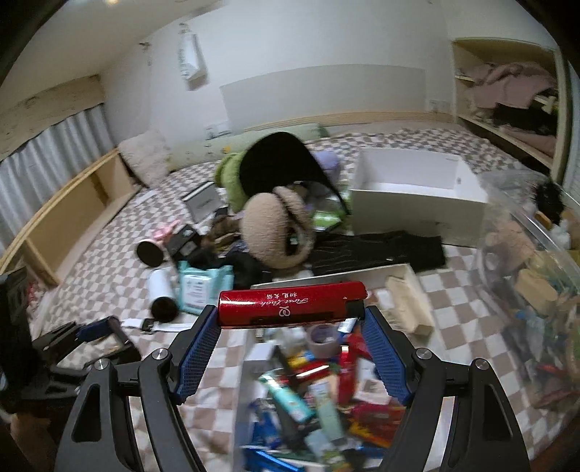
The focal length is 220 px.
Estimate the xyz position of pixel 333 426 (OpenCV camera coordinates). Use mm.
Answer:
(49, 208, 200)

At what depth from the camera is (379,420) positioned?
0.588 ft

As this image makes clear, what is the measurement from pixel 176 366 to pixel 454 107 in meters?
1.66

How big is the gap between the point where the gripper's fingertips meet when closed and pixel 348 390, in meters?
0.18

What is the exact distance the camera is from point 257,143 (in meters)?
0.41

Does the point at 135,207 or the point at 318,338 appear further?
the point at 135,207

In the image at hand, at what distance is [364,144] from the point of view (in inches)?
35.12

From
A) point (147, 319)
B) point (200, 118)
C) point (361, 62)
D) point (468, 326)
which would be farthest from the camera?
point (200, 118)

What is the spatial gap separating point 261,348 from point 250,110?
3.981ft

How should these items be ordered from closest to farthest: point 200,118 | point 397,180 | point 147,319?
point 147,319, point 397,180, point 200,118

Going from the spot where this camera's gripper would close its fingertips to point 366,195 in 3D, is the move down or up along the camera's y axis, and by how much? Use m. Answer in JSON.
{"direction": "up", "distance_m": 0.140}

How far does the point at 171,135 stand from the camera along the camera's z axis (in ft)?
3.74

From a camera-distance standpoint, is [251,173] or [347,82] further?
[347,82]

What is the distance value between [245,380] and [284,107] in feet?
4.10

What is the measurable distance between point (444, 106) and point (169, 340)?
66.94 inches

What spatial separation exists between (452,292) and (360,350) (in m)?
0.21

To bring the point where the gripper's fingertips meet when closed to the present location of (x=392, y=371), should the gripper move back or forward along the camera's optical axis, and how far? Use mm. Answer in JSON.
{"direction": "back", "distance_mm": 60}

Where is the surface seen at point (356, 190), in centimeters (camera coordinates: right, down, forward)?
(12.4, -11.4, 40.8)

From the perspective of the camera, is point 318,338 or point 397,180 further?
point 397,180

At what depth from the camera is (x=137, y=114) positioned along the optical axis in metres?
1.00

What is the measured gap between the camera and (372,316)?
9.8 cm

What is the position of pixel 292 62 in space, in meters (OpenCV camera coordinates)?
(0.002, -0.987, 0.875)

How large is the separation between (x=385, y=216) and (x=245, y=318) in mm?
390

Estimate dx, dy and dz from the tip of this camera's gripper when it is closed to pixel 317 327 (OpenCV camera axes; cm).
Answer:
(3.3, 7.1, 16.8)

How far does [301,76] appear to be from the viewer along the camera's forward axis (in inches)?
36.63

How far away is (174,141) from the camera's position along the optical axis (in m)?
1.17

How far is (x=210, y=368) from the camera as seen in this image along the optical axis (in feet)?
1.04
